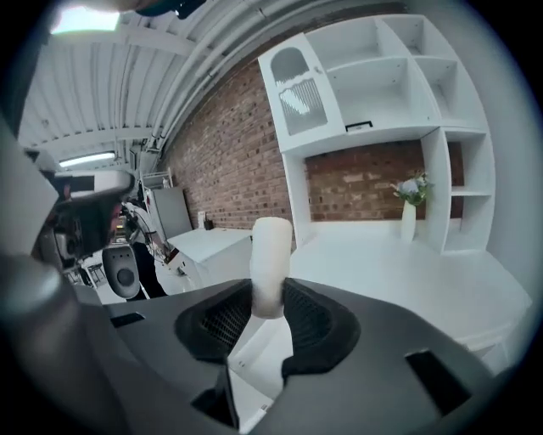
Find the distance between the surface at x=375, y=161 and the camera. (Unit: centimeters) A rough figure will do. 57
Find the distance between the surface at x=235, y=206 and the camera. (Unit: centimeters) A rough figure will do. 131
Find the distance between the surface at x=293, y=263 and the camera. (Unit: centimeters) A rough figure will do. 54
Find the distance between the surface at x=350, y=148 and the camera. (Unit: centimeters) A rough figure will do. 63
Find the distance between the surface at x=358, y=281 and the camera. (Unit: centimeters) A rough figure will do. 35
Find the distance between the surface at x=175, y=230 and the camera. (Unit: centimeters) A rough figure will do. 175
